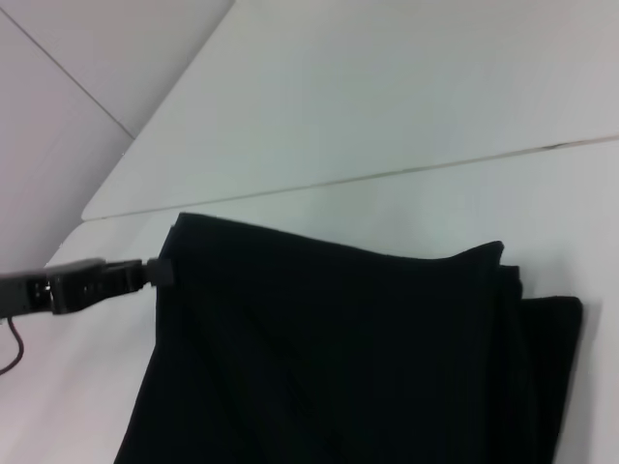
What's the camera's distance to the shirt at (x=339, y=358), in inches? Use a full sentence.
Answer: The shirt at (x=339, y=358) appears at a camera distance of 15.0 inches.
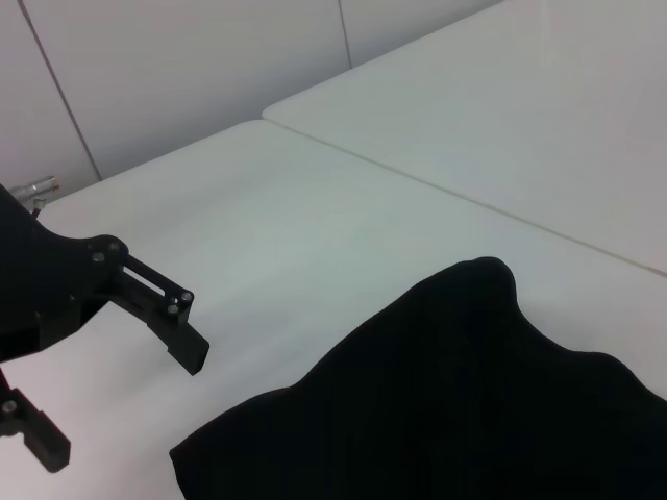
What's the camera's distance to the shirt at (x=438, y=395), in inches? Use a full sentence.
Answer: The shirt at (x=438, y=395) appears at a camera distance of 13.9 inches.
